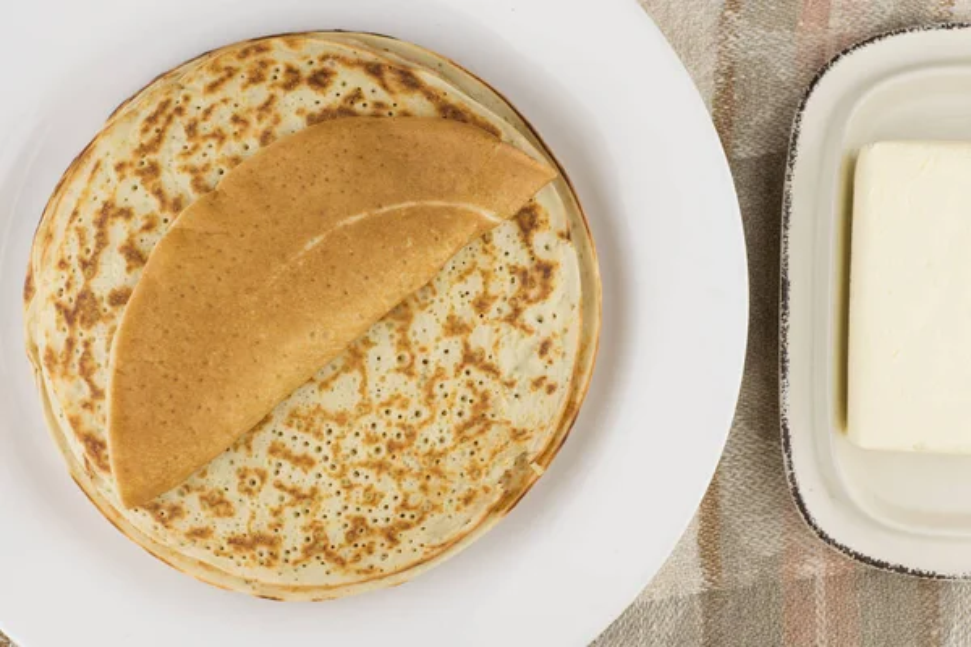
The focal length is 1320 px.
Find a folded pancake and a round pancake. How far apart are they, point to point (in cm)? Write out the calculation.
Folded pancake: at (290, 277), depth ≈ 41.1 cm
Round pancake: at (374, 401), depth ≈ 42.9 cm
Gap across the image ≈ 4.7 cm
Depth gap = 42.9 − 41.1 = 1.8 cm
Distance = √(gap across the image² + depth gap²) = √(4.7² + 1.8²) = 5.0 cm
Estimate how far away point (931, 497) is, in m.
0.49
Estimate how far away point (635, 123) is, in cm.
44.5
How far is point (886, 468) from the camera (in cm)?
49.0
